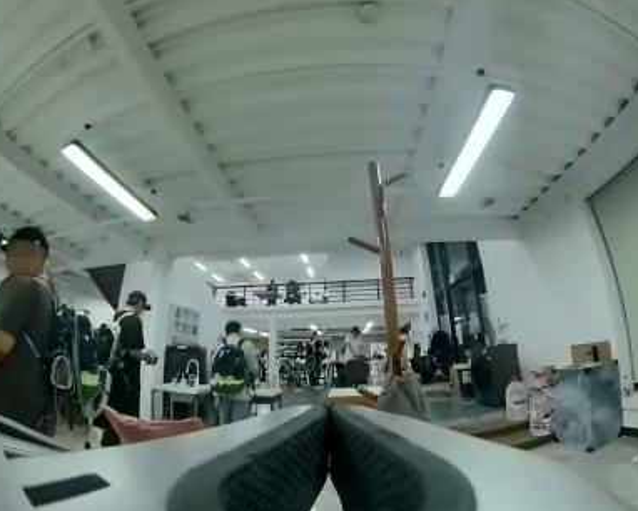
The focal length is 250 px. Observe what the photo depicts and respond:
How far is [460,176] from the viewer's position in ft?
7.656

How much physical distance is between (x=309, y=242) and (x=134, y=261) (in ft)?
11.224

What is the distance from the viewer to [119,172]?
267.5cm

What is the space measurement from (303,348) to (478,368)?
3.343 m

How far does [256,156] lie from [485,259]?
4555 mm

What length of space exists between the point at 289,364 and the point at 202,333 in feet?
5.861

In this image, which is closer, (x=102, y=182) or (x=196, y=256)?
(x=102, y=182)

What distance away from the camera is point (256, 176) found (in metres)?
3.014

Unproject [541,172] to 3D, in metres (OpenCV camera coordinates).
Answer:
(3.094, -1.216, 2.766)

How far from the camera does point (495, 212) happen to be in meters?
3.771

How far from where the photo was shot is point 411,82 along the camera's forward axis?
1.911 metres

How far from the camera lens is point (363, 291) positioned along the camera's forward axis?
16.361 feet

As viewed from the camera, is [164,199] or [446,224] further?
[446,224]

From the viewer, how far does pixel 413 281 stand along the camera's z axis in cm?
513.7

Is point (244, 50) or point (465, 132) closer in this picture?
point (244, 50)

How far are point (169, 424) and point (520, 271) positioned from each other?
5167 millimetres

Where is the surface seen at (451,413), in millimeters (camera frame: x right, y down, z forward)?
(2169, 2553, 3363)

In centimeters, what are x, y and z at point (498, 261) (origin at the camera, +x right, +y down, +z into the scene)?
(346.8, 6.8, 425.9)

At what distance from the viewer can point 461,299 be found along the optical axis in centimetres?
485.2

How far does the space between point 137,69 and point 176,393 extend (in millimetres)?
4082

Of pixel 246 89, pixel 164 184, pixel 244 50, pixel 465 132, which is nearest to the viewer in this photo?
pixel 244 50

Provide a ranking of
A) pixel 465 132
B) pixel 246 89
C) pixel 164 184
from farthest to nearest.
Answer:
pixel 164 184
pixel 465 132
pixel 246 89

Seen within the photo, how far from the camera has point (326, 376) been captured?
470.4cm
